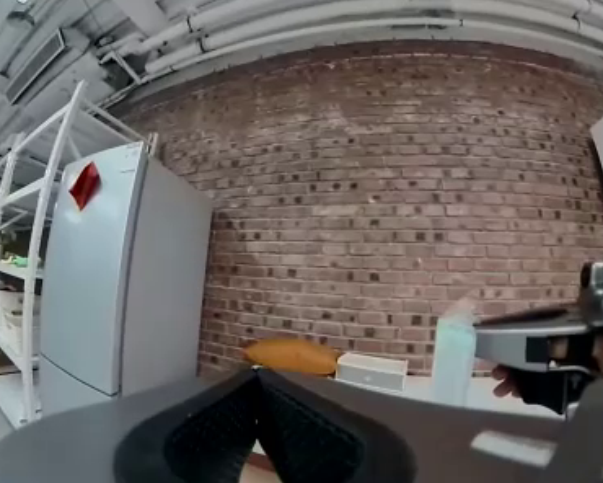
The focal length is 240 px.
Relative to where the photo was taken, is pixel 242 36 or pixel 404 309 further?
pixel 242 36

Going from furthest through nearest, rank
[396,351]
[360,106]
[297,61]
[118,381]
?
[297,61] > [360,106] > [396,351] > [118,381]

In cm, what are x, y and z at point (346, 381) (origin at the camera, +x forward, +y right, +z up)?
(83.4, 17.7, -50.8)

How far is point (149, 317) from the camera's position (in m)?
0.743

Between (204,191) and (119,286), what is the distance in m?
0.825

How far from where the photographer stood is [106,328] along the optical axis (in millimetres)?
575

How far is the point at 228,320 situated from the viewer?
114.1cm

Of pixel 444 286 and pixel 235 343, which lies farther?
pixel 235 343

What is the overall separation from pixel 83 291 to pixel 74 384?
1.149 ft

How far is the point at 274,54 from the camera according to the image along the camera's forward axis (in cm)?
143.7

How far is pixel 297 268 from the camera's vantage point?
1133 millimetres

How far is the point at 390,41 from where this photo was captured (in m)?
1.288

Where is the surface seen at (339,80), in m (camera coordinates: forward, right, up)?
(1.289, 0.245, 0.920)

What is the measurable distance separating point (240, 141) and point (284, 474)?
1.469 metres

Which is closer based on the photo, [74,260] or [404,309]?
[74,260]

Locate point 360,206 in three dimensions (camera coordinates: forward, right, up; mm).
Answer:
(1133, 275, 161)

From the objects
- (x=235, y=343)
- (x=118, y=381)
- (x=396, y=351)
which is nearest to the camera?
(x=118, y=381)

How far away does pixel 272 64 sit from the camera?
1418mm

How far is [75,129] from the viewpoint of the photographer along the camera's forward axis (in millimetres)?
966

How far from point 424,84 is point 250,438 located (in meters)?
1.617

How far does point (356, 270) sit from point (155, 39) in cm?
180.1

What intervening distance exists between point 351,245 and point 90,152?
1709mm

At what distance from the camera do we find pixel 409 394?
2.482 ft
